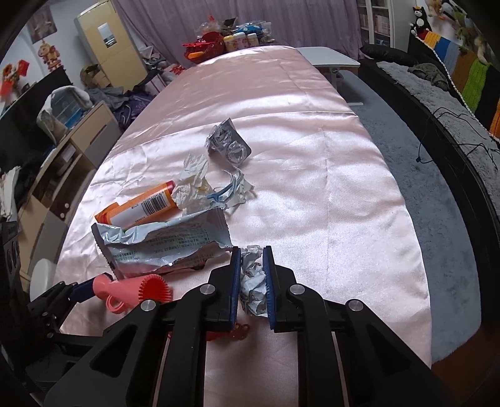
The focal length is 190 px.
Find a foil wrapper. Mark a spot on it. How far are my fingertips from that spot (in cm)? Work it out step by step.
Where the fingertips would meet: at (250, 259), depth ~ 12.9 cm
Foil wrapper: at (228, 144), depth ~ 19.7 cm
Ahead = object depth - fingertip depth = 19.7 - 12.9 = 6.8 cm
Right of the fingertips ~ -2.3 cm
Down from the fingertips ~ -10.2 cm
Distance = sqrt(ahead**2 + right**2 + down**2) = sqrt(6.8**2 + (-2.3)**2 + (-10.2)**2) = 12.5 cm
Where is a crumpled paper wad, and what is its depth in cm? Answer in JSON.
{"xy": [253, 279], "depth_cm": 10.2}
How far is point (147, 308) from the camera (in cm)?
6.4
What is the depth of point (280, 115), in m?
0.249
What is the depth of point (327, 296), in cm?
11.8
